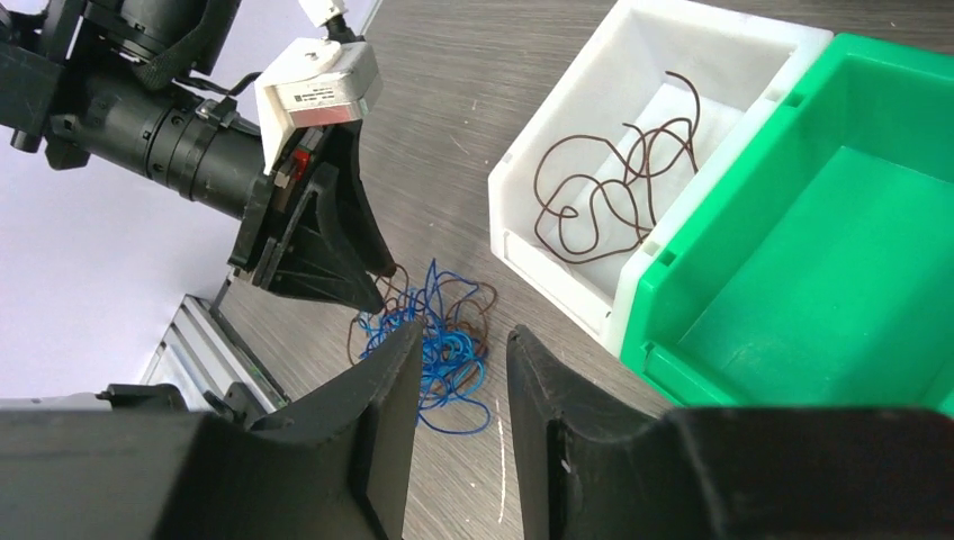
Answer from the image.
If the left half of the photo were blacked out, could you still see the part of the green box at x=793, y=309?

Yes

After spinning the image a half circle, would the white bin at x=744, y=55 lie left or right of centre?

Left

